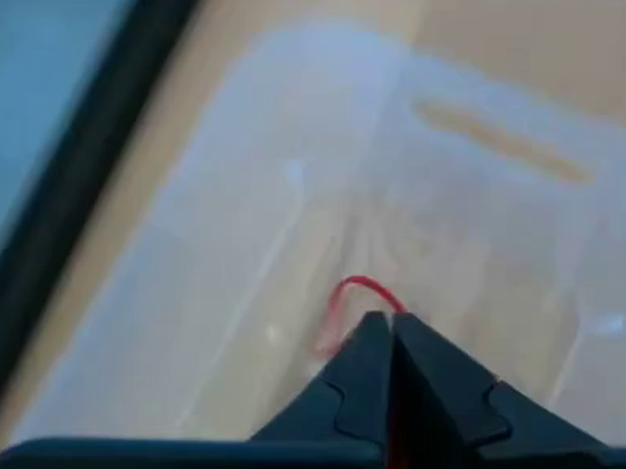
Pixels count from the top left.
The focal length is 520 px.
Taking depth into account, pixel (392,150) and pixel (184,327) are 10.7 cm apart.
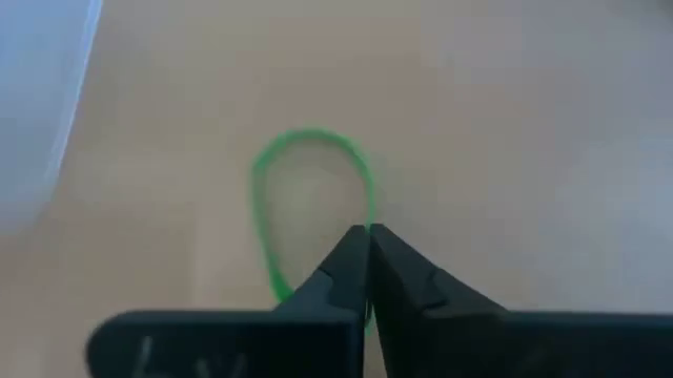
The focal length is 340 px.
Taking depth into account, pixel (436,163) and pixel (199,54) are 9.4 cm apart.
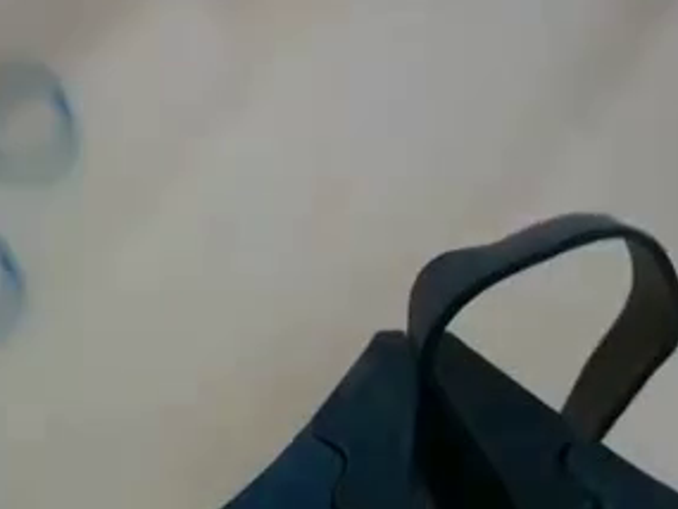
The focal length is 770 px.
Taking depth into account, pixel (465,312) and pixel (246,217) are 7.3 cm apart.
